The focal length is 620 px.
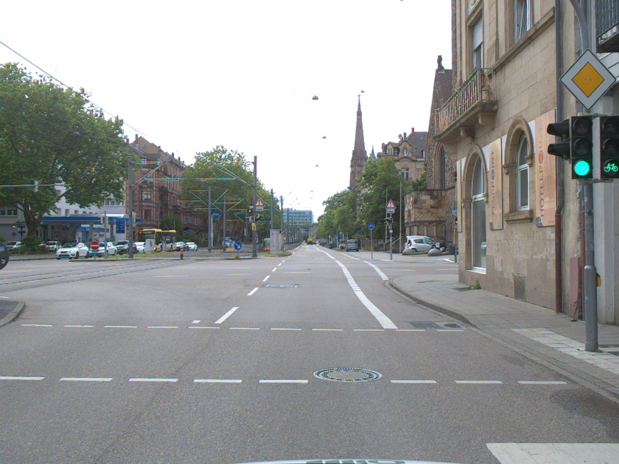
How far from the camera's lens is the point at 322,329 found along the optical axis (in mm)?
10593

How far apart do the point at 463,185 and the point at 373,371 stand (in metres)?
13.5

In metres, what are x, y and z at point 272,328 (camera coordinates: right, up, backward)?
(-0.63, -1.56, -10.55)

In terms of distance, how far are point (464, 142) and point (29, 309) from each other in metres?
13.1

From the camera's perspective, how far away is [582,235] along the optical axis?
1122 centimetres

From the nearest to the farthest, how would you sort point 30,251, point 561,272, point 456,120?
point 561,272 → point 456,120 → point 30,251

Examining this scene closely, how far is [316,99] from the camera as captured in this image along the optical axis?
35.5m

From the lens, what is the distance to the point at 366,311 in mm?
13640

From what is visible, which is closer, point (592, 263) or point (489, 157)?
point (592, 263)

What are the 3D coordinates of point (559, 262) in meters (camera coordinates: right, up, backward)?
(4.91, -0.57, -12.18)

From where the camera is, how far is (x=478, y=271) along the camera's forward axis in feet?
59.4

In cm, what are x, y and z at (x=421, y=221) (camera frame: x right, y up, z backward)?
(1272, 113, -7034)

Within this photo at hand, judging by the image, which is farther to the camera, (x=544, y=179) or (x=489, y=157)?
(x=489, y=157)

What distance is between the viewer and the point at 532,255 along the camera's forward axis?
1372 cm

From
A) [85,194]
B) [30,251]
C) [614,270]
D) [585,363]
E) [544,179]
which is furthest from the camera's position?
[85,194]

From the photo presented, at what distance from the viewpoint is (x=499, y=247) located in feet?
52.4

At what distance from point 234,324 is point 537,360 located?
5315 mm

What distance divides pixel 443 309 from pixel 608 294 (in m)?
3.91

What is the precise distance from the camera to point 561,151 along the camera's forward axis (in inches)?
333

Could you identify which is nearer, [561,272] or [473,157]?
[561,272]

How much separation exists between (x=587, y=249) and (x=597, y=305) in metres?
0.96

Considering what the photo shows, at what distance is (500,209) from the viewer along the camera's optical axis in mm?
15936

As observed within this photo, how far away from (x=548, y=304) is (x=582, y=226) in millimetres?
2199
